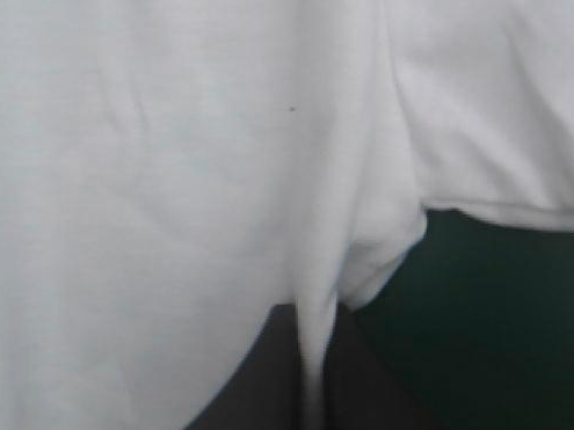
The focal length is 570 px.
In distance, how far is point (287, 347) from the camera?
99 mm

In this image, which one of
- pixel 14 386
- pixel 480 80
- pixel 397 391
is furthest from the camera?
pixel 14 386

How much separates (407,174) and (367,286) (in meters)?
0.026

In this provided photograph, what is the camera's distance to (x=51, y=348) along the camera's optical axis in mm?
149

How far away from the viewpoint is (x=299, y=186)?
0.407 feet

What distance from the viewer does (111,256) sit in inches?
5.58

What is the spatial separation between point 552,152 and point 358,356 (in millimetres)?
55

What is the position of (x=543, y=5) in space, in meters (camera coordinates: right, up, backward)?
(0.049, 0.040, -0.109)

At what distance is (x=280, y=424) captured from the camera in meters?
0.078

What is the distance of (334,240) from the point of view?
4.63 inches

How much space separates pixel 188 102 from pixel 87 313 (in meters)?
0.059

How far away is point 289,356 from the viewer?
9.7cm

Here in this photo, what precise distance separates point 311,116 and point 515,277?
5.3cm

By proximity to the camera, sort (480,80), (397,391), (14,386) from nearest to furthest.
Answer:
1. (397,391)
2. (480,80)
3. (14,386)

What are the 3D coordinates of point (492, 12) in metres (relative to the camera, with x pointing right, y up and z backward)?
(0.041, 0.040, -0.112)

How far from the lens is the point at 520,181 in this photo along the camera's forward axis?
0.369 feet

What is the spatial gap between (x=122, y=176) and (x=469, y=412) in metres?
0.094

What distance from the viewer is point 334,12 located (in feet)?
0.378

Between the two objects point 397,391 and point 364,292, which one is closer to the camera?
point 397,391

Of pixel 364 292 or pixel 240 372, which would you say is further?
pixel 364 292

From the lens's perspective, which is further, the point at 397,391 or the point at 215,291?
the point at 215,291

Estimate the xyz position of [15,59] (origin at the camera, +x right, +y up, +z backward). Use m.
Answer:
(-0.067, 0.039, -0.143)
